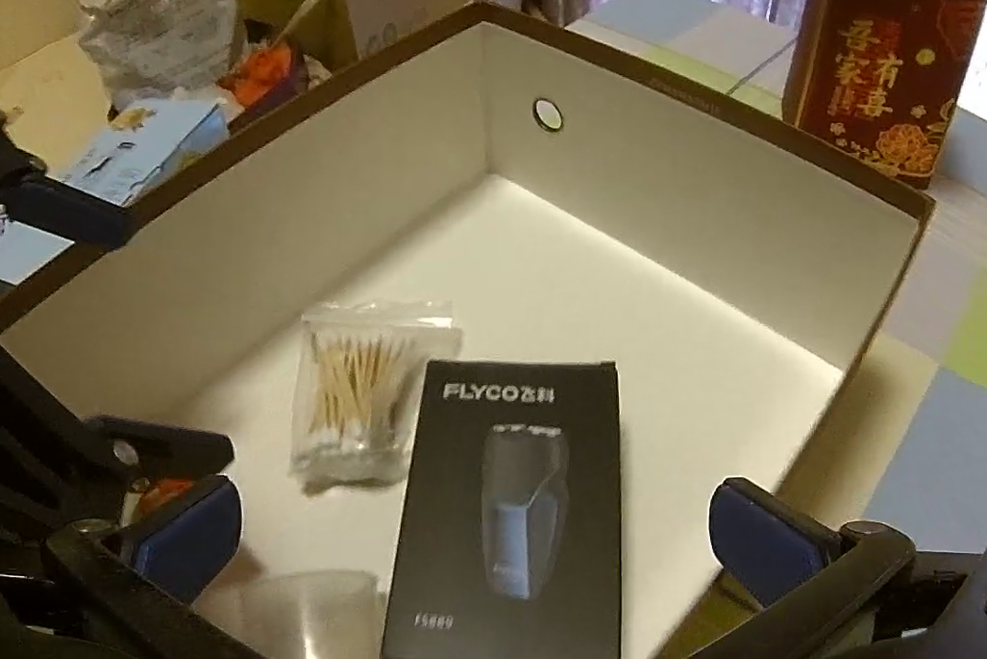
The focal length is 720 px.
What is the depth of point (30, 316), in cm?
23.4
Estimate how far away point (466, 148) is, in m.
0.40
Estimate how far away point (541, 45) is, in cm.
33.6
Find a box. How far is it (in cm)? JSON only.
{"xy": [506, 576], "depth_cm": 22.9}
